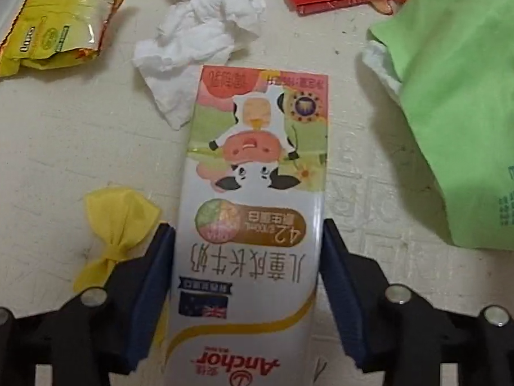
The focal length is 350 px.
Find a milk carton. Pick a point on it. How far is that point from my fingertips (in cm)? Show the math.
Where the fingertips would meet: at (245, 234), depth ≈ 13.1 cm
Milk carton: at (242, 296), depth ≈ 10.0 cm
Ahead = object depth - fingertip depth = 10.0 - 13.1 = -3.1 cm
Right of the fingertips ≈ -0.1 cm
Down from the fingertips ≈ 1.2 cm
Straight-line distance = sqrt(ahead^2 + right^2 + down^2) = sqrt((-3.1)^2 + (-0.1)^2 + 1.2^2) = 3.3 cm
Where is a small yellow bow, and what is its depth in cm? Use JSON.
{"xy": [124, 217], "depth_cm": 13.9}
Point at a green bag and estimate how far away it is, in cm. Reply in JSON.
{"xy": [480, 44], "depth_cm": 13.2}
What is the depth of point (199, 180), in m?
0.112
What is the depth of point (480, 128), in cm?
12.6
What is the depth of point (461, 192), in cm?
12.4
